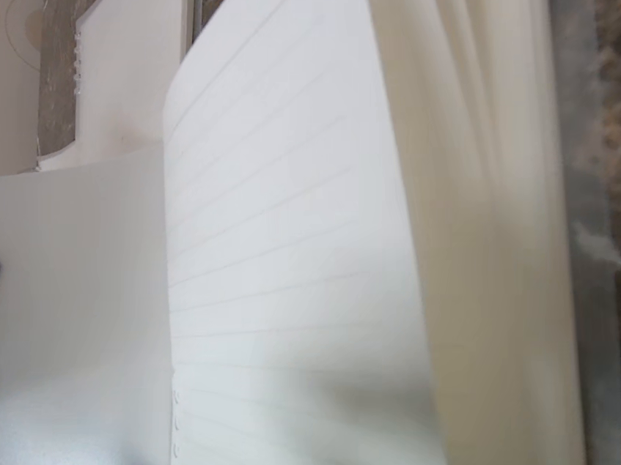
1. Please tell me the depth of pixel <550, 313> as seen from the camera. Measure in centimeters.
8.8 centimeters
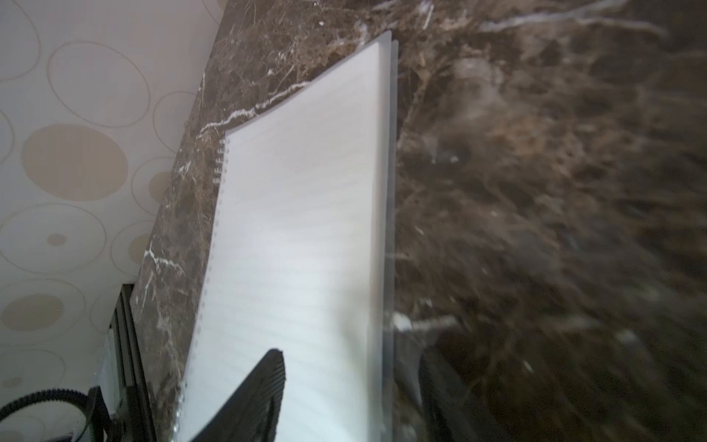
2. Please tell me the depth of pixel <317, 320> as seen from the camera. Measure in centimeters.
13.6 centimeters
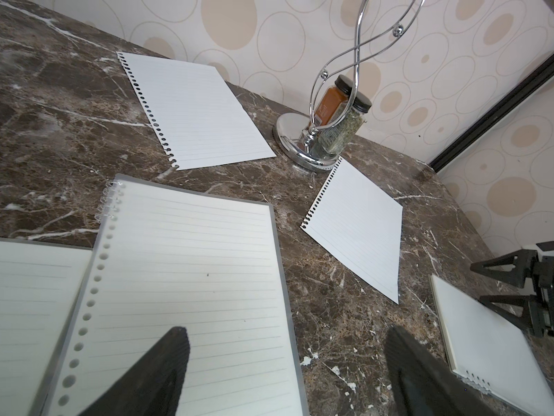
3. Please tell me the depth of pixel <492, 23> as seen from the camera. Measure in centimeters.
51.0 centimeters
